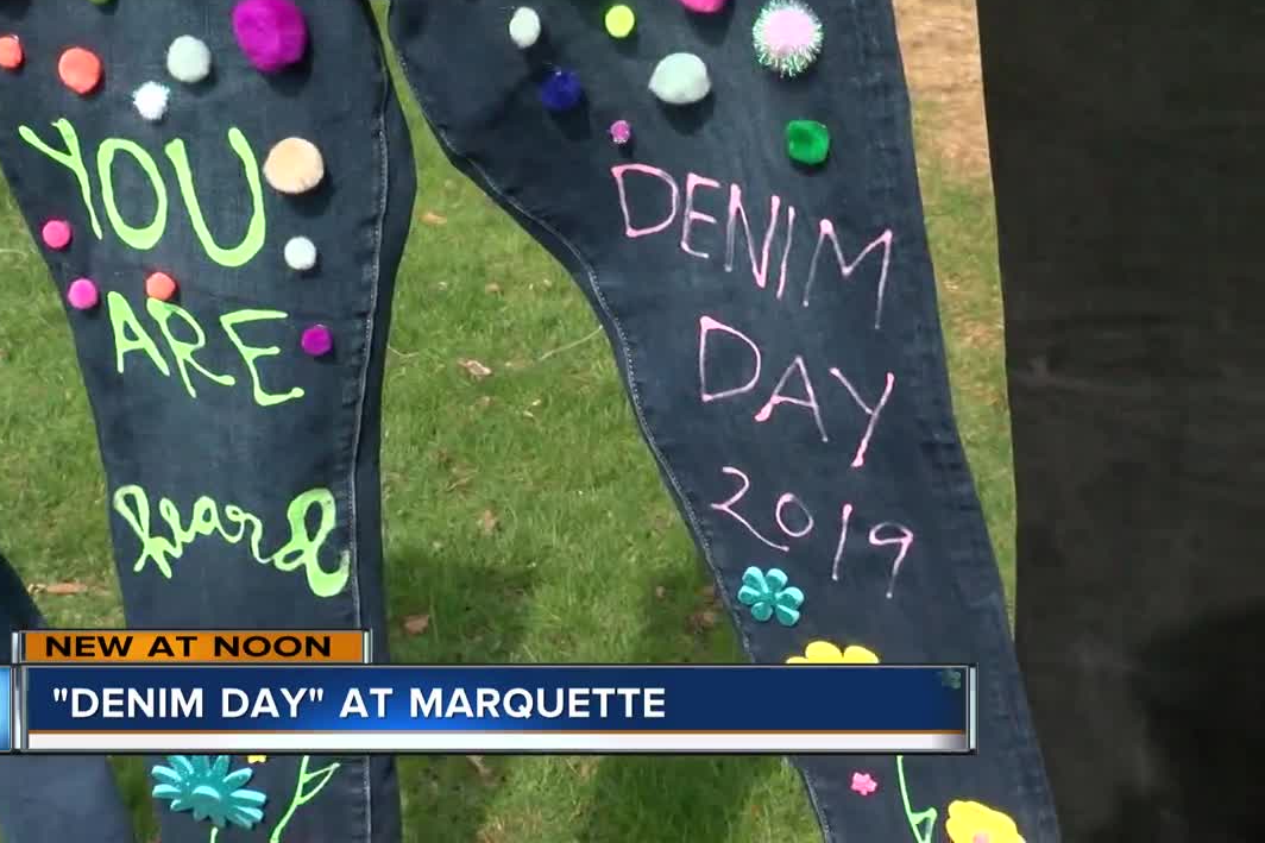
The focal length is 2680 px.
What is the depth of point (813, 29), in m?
1.403
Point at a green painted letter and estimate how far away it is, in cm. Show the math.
Position in the image: (197, 211)
Edge pixels: (181, 139), (246, 263)
Span in the image = √((246 - 181)² + (263 - 139)²) = 140 px
True span ≈ 7.9 cm
Distance = focal length · true span / span in the image = 2680 · 7.9 / 140 = 151.2 cm
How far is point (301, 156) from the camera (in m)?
1.478
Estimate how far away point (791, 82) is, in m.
1.419
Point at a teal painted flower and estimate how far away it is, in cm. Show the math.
Position in the image: (209, 790)
Edge pixels: (150, 771), (264, 815)
Span in the image = √((264 - 150)² + (815 - 771)²) = 122 px
True span ≈ 7.6 cm
Distance = focal length · true span / span in the image = 2680 · 7.6 / 122 = 167.0 cm
